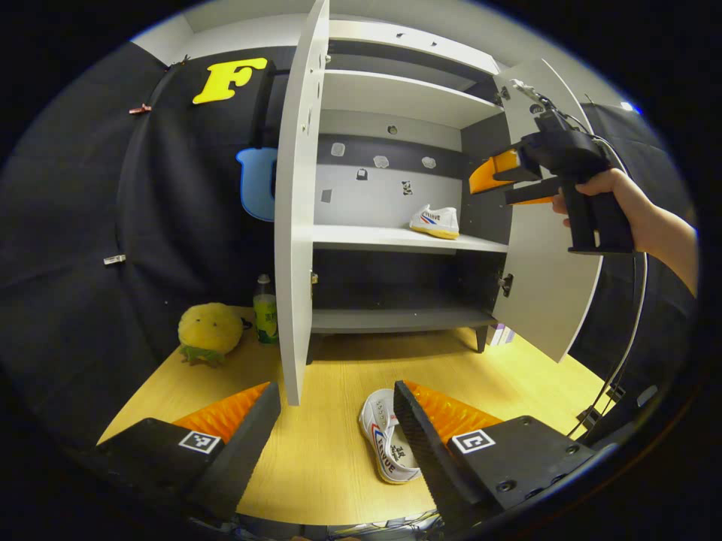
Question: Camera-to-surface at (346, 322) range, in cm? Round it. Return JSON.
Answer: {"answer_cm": 47}

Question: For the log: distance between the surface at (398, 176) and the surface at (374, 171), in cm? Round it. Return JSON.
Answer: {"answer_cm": 8}

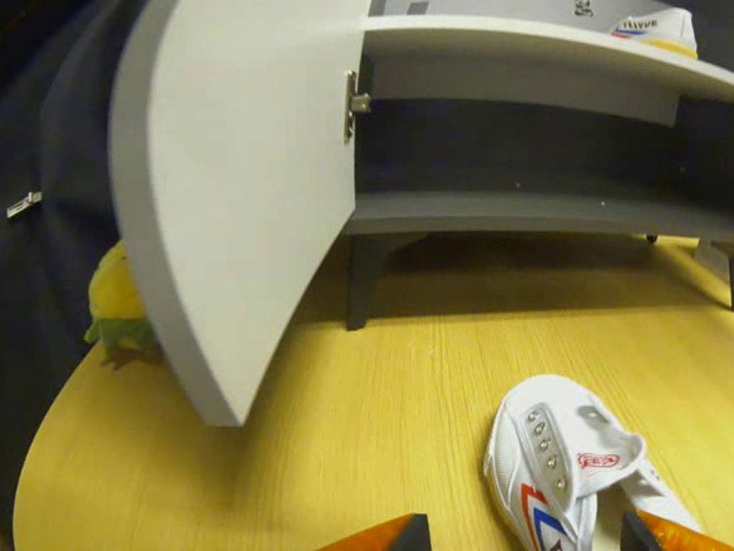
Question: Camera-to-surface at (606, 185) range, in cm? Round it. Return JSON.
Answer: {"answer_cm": 41}

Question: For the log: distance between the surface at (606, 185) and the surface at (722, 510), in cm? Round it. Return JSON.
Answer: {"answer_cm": 42}

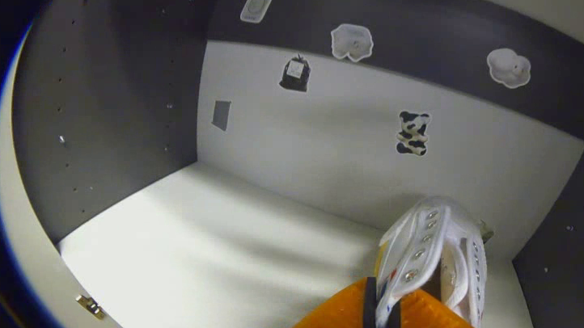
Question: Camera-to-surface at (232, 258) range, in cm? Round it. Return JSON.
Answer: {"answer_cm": 24}

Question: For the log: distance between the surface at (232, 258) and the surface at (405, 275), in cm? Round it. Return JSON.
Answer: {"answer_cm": 18}

